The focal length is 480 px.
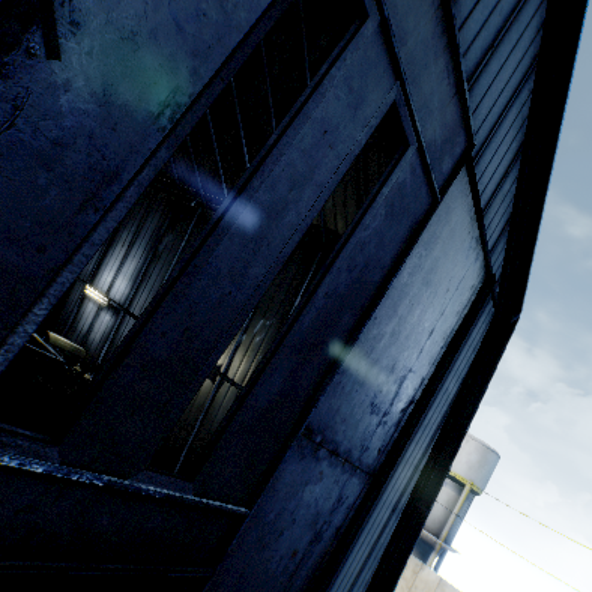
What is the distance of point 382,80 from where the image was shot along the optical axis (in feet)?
14.9

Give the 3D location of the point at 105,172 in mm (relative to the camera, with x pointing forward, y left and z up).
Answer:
(2842, 1120, 728)

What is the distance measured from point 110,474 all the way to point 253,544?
3087mm

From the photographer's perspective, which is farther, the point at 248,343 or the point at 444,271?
the point at 248,343

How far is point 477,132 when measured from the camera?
6877mm

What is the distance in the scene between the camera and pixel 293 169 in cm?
403

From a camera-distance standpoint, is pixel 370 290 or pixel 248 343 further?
pixel 248 343

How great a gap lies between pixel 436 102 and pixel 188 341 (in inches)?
152

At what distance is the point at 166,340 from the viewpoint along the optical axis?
364 centimetres

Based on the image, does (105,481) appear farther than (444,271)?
No

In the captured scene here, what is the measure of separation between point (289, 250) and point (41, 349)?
48.4ft

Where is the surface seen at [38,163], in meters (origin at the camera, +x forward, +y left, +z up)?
(2.55, 1.36, 0.70)

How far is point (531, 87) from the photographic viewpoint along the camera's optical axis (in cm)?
784

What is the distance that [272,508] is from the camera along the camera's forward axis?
6.12 m

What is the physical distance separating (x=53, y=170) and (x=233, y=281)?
1.66 metres

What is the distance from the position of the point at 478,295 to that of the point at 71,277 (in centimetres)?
805

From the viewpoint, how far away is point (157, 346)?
359 centimetres

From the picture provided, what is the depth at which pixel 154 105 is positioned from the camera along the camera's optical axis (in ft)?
9.59

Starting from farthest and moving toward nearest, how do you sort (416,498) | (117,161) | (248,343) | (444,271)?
(248,343)
(416,498)
(444,271)
(117,161)

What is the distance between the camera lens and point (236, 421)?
183 inches

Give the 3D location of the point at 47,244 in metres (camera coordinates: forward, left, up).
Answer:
(2.73, 1.41, 0.29)

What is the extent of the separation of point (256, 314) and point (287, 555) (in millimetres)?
8847

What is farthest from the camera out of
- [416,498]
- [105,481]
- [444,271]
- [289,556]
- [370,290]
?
[416,498]
